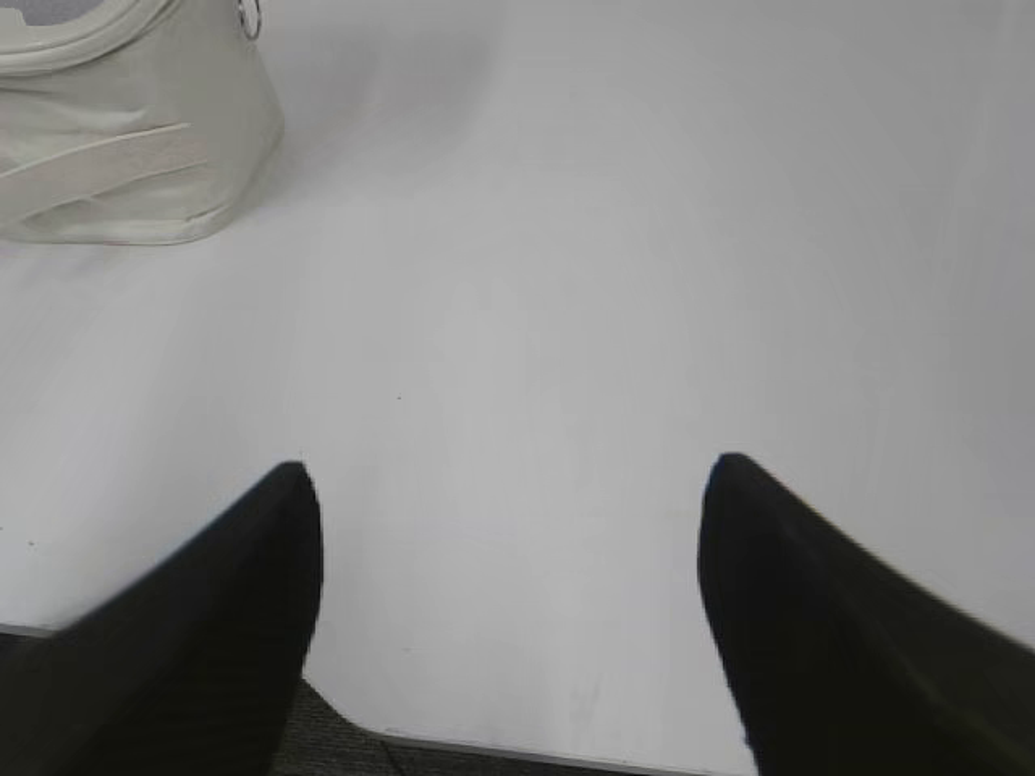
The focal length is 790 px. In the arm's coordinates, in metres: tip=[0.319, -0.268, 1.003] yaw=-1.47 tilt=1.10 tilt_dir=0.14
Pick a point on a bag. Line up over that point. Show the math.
Bag: pixel (122, 138)
Spot straight below the gripper: below the image
Error right in the image ≈ -0.198 m
Error up in the image ≈ 0.278 m
Image right, in the arm's axes = (cos(yaw), sin(yaw)) = (cos(-1.47), sin(-1.47)) = (0.101, -0.995)
Image up, in the arm's axes = (-sin(yaw), cos(yaw)) = (0.995, 0.101)
Move = error right × image right + error up × image up = -0.198 × (0.101, -0.995) + 0.278 × (0.995, 0.101) = (0.257, 0.225) m
New position = tip + move = (0.319, -0.268) + (0.257, 0.225) = (0.576, -0.043) m
Length of the move = √(0.257² + 0.225²) = 0.342 m
Lined up to begin with (within 0.02 m)? 0.342 ≥ 0.02, so no
